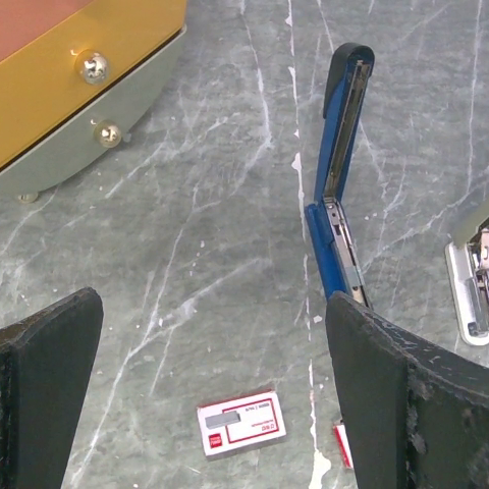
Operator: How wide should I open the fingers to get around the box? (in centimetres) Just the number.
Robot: 3.9
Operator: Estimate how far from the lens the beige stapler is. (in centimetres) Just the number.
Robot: 41.9
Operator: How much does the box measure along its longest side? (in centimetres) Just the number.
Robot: 6.8
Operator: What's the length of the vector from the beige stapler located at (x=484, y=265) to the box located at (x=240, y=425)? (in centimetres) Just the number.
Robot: 27.4
